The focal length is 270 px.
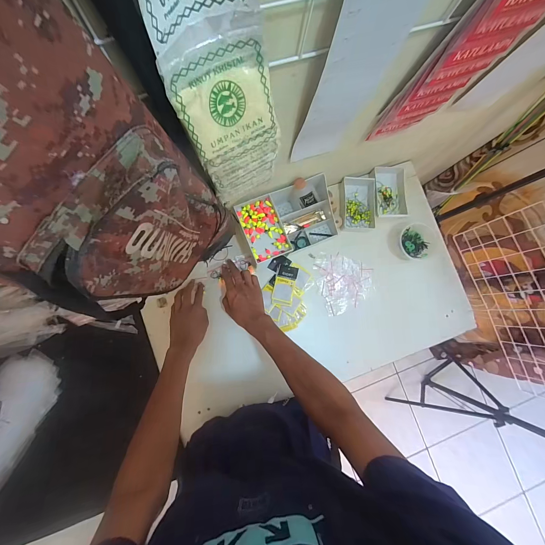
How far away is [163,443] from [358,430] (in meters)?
0.276

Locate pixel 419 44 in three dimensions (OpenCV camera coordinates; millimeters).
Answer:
(184, -286, 334)

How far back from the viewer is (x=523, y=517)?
4.525ft

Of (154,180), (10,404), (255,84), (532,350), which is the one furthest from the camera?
(532,350)

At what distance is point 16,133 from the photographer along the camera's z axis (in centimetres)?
13.4

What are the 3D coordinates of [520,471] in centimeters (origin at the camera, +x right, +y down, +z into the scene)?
(129.4, 103.4, 138.9)

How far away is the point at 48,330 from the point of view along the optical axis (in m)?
0.580

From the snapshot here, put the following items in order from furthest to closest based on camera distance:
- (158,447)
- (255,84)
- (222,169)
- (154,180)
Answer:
(158,447)
(222,169)
(255,84)
(154,180)

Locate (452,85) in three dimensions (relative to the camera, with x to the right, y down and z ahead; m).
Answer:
(0.270, -0.280, 0.400)

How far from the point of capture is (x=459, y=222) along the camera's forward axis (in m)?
1.087

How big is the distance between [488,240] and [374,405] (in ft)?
3.057

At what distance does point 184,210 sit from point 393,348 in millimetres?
622

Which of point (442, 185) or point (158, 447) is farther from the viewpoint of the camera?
point (442, 185)

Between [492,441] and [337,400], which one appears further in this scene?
[492,441]

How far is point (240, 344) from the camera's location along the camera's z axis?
0.660 metres

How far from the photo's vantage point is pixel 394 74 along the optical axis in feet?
1.245

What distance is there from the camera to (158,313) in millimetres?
651

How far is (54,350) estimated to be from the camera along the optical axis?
0.612 m

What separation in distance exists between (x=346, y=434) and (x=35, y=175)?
16.52 inches

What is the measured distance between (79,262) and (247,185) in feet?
0.849

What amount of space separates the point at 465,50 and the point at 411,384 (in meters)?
1.458

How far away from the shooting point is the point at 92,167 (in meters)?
0.182

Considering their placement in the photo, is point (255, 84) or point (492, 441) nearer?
point (255, 84)
